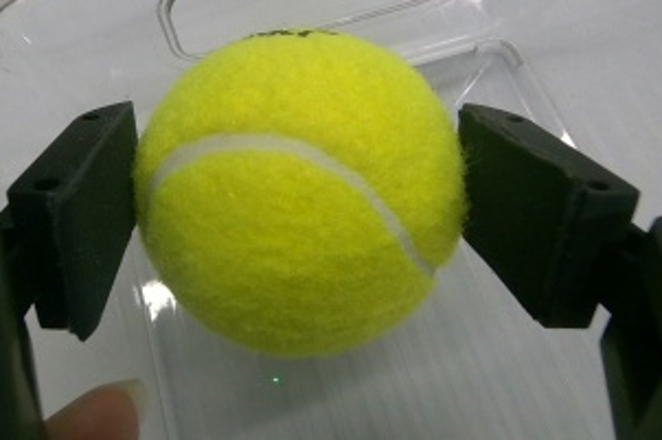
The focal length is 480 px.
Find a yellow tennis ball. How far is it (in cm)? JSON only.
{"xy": [299, 187], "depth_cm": 6.5}
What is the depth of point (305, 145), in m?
0.065
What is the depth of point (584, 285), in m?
0.076
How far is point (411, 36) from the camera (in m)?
0.173
